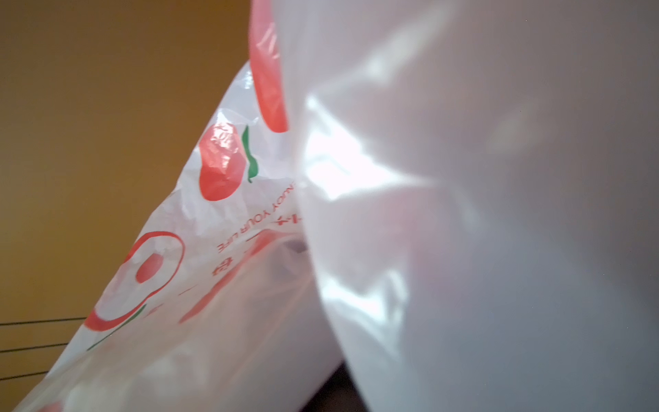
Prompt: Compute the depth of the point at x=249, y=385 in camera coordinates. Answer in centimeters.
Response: 6.2 cm.

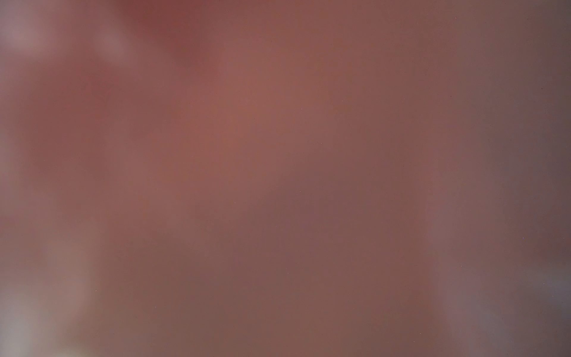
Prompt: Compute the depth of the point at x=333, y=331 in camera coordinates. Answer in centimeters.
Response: 3.6 cm.

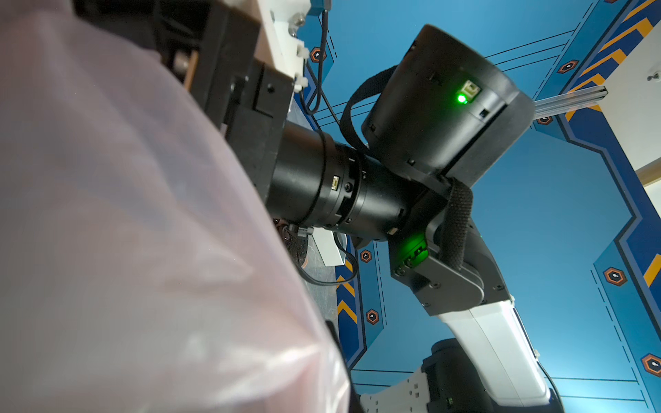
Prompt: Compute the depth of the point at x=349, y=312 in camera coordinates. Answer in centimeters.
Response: 84.1 cm.

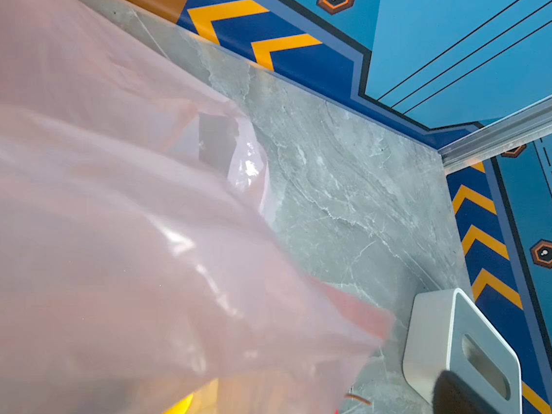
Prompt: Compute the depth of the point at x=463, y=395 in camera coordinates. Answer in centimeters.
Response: 8.0 cm.

